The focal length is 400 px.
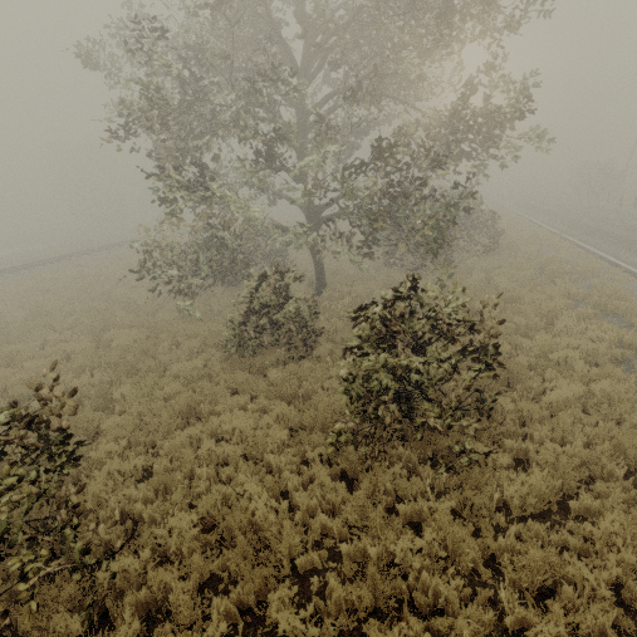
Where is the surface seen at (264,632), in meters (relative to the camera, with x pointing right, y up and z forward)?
(-0.64, -3.74, 4.94)

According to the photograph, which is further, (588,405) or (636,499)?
(588,405)

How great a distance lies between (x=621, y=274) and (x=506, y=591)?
50.5ft

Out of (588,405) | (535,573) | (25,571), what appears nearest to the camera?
(25,571)

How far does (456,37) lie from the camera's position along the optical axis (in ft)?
39.9

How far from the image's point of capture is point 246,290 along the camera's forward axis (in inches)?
470

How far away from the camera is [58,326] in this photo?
15795mm

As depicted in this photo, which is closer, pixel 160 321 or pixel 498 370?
pixel 498 370

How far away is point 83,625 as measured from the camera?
16.9 feet

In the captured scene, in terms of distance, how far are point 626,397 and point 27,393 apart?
13850mm

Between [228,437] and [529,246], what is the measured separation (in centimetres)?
1799

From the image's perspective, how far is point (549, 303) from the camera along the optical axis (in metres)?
12.5

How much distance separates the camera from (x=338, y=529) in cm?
596

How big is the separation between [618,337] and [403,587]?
8961 millimetres

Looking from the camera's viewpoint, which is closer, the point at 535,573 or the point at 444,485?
the point at 535,573

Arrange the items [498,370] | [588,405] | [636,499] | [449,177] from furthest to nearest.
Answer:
[449,177], [498,370], [588,405], [636,499]

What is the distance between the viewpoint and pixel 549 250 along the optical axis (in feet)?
69.6

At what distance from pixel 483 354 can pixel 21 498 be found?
21.5 feet

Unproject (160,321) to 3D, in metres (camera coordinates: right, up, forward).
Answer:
(-6.27, -0.08, 16.00)

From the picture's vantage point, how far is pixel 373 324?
267 inches

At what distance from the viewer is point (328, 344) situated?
1149cm

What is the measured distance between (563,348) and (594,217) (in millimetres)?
23416
